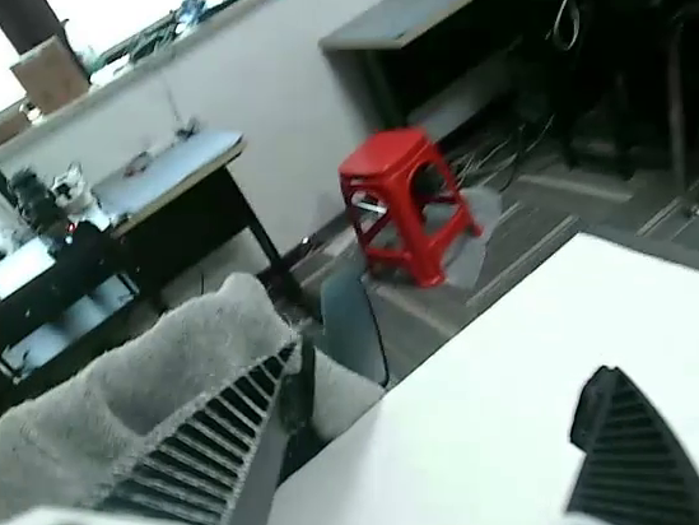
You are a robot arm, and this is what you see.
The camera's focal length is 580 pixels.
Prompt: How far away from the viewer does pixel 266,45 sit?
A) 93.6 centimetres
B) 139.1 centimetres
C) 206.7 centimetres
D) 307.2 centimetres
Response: C

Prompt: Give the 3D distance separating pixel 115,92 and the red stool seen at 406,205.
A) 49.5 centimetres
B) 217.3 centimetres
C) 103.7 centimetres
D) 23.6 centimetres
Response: C

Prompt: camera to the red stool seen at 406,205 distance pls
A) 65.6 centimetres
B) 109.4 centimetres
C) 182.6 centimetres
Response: C

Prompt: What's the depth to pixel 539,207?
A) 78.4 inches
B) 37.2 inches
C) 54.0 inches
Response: A

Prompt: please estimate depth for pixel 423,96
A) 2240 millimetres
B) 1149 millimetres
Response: A

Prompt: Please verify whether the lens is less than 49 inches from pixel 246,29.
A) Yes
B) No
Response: B

